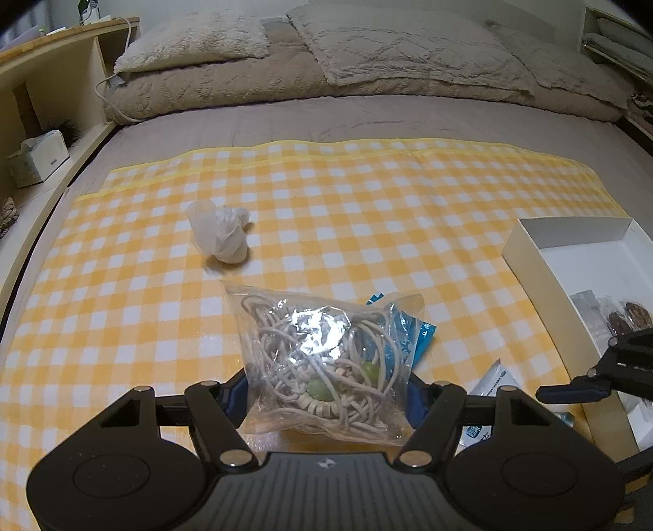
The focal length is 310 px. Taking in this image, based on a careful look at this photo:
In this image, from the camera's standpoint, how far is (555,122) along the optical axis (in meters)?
0.632

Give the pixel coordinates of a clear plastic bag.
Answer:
(326,351)

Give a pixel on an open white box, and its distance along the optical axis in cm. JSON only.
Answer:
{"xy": [571, 245], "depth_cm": 30.9}

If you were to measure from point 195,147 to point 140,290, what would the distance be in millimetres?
311

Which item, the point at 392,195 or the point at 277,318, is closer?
the point at 277,318

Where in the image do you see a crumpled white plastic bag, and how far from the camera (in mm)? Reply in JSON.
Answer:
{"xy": [220, 237], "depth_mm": 259}

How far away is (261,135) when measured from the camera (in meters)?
0.465

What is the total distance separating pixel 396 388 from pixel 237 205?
0.296 meters

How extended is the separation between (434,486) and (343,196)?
0.350m

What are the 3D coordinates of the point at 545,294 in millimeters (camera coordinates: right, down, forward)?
(211, -4, 237)

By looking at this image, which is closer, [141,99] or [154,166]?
[154,166]

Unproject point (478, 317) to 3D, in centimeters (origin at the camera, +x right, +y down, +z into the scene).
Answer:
(14.2, 1.7, 25.8)

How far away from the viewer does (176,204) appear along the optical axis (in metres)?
0.338

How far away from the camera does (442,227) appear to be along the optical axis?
13.00 inches

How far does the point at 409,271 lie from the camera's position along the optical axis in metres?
0.292

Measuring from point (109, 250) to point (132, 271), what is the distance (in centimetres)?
6.0

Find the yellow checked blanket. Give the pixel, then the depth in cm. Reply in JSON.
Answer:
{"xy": [367, 211], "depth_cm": 34.3}

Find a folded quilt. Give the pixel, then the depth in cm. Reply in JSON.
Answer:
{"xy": [367, 61], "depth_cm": 56.4}

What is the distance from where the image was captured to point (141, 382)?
201 mm

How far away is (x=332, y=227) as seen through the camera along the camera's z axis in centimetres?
32.6

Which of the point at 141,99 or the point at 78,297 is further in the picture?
the point at 141,99

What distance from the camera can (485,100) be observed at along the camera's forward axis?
658 mm
